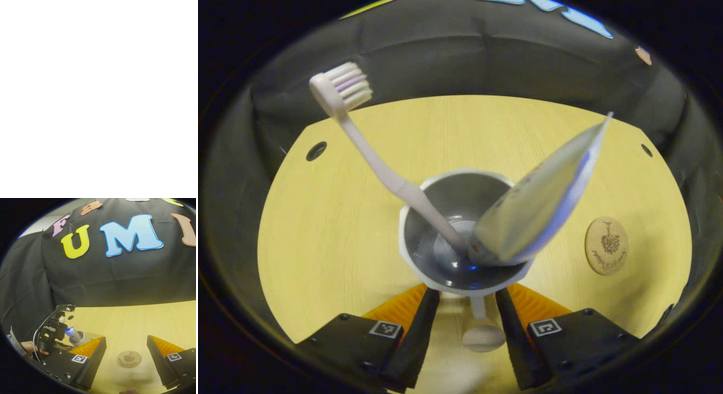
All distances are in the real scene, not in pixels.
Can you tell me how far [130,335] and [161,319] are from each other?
17.7 centimetres

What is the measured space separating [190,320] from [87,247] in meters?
0.830

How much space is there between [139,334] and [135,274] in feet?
1.250

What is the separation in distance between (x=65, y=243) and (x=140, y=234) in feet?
2.142

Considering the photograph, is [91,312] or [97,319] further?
[91,312]

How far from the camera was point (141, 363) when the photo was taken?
18.5 cm

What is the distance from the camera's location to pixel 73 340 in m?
0.301

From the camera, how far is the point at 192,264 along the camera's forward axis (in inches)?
9.22

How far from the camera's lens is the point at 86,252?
1.921 ft

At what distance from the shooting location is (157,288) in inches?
16.88

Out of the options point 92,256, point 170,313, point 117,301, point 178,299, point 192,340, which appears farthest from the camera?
point 117,301

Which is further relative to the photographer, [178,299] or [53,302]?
[53,302]

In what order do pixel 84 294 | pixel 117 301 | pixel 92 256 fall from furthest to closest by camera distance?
pixel 84 294 > pixel 117 301 > pixel 92 256

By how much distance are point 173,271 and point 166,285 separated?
107 mm

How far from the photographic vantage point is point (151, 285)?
0.446 meters

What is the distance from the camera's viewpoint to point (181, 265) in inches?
11.08

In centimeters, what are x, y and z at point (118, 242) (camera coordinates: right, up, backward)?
(9.5, 37.1, -43.7)

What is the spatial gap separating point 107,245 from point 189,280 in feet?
1.903

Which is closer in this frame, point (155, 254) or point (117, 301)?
point (155, 254)

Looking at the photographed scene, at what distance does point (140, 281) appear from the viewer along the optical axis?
471 mm

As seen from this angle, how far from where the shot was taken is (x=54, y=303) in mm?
1072

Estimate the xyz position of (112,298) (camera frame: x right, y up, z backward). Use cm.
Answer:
(10.8, -2.5, -65.4)

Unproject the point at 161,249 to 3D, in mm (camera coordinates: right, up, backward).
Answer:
(307, 298, -310)
